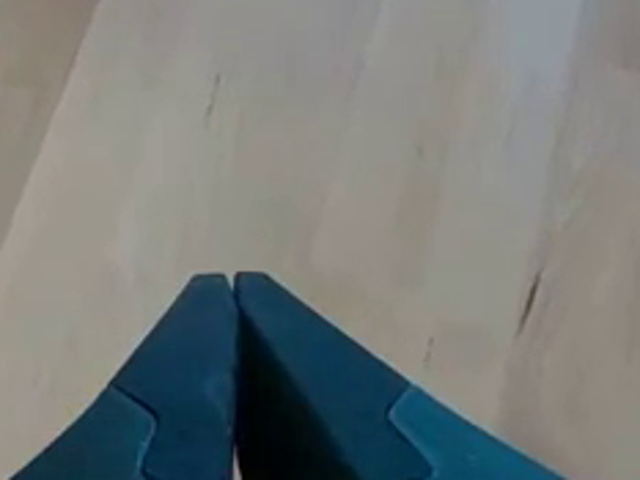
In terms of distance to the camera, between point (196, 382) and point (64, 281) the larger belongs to point (64, 281).
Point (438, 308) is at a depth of 42.2 centimetres.
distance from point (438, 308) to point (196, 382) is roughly 35.1 centimetres
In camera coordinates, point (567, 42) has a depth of 46.1 centimetres.
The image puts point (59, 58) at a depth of 43.7 centimetres.
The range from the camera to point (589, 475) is 40.9 centimetres.
